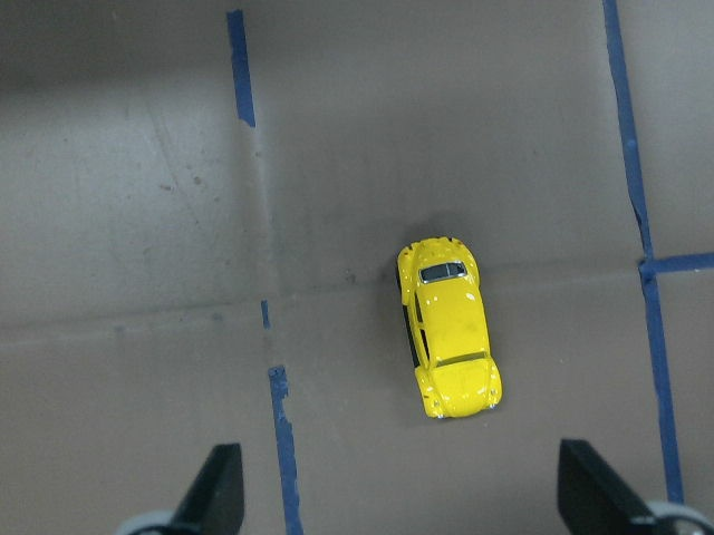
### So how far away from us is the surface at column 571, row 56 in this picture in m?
~0.333 metres

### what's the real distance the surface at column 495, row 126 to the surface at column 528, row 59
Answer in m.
~0.049 metres

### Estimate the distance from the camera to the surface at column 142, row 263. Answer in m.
~0.320 metres

